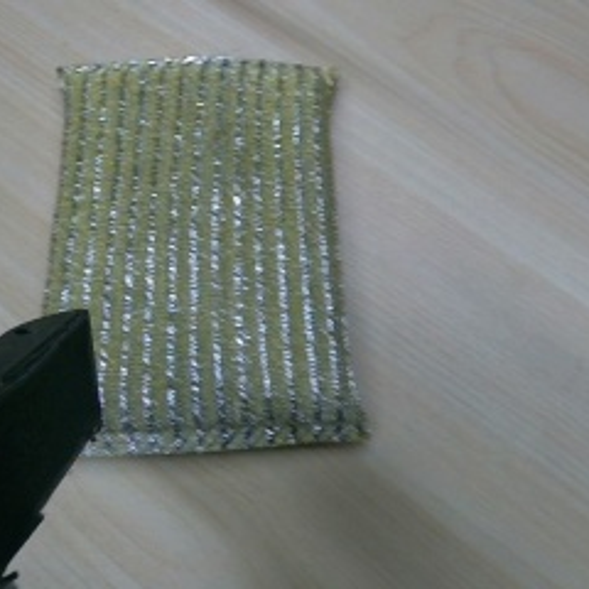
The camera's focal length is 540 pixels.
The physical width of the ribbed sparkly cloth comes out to 3.5 in.
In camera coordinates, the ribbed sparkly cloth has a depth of 6.4 in.
